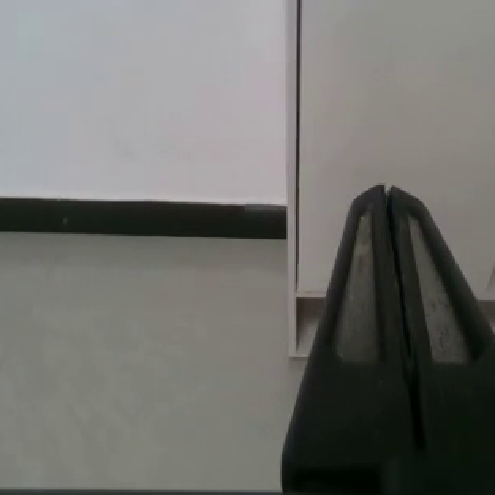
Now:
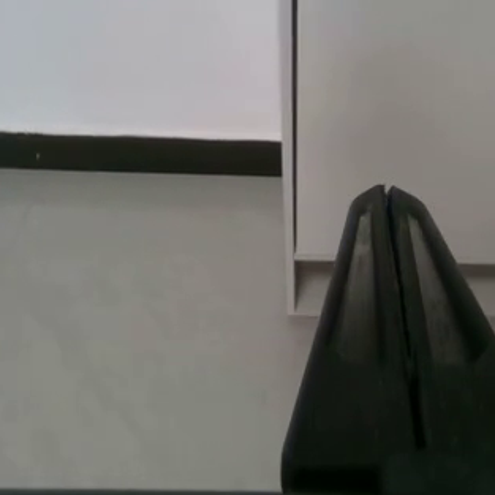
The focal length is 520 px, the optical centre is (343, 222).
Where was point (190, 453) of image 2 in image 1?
[198, 484]
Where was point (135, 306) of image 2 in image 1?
[148, 351]
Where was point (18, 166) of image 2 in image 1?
[46, 230]
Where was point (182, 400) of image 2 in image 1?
[191, 436]
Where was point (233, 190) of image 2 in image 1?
[240, 249]
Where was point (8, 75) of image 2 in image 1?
[49, 147]
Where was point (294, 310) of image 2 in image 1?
[296, 352]
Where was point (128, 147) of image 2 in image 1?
[148, 211]
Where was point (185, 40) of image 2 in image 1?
[204, 116]
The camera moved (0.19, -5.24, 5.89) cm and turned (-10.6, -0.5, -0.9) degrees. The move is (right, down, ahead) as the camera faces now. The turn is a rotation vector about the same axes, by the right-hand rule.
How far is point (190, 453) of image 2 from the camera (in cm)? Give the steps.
In image 1: (198, 484)
Lens distortion: small
With the camera's turn undone = (198, 484) rotated by (10.6, 0.5, 0.9) degrees = (210, 370)
Shift in y = 370 - 453 = -83 px
Pixels from centre = 370 - 222 = 148 px
Depth = (focal length * move down - pixels from centre * move ahead) / shift = (520 * (-5.24) - 148 * 5.89) / (-83) = (-2724.8 - 871.72) / (-83) = -3596.52 / (-83) = 43.3 cm
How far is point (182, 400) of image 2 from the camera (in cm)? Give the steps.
In image 1: (191, 436)
Lens distortion: small
With the camera's turn undone = (191, 436) rotated by (10.6, 0.5, 0.9) degrees = (202, 328)
Shift in y = 328 - 400 = -72 px
Pixels from centre = 328 - 222 = 106 px
Depth = (focal length * move down - pixels from centre * move ahead) / shift = (520 * (-5.24) - 106 * 5.89) / (-72) = (-2724.8 - 624.34) / (-72) = -3349.14 / (-72) = 46.5 cm
